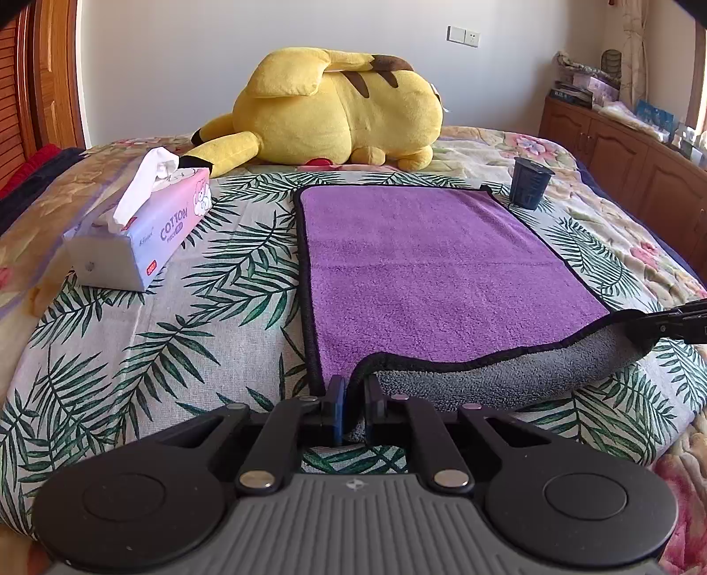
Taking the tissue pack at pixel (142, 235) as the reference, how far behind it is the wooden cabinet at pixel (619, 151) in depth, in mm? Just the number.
761
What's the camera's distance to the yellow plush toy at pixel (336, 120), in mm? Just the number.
475
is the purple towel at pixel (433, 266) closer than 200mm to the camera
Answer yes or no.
No
